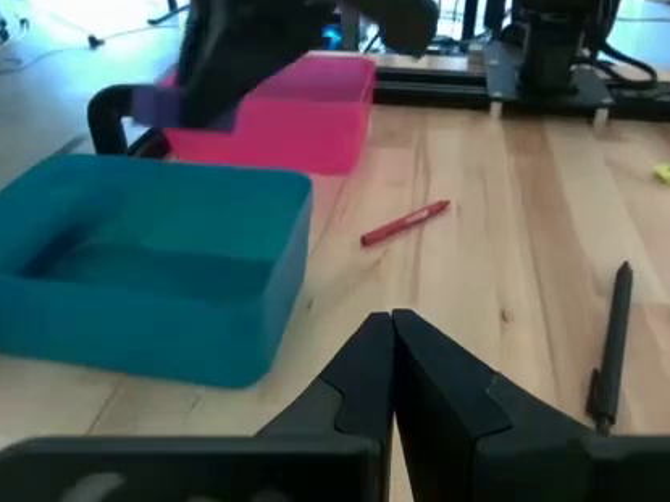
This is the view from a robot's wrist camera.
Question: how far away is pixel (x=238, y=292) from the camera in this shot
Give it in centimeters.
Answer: 33.3cm

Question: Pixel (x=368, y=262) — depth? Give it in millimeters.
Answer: 356mm

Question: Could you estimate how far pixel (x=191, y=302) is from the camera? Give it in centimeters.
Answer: 23.0cm

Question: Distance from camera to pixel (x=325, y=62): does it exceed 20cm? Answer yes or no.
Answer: yes

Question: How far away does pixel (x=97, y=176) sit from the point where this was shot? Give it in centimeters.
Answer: 34.7cm

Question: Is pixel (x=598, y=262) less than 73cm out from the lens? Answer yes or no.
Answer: yes

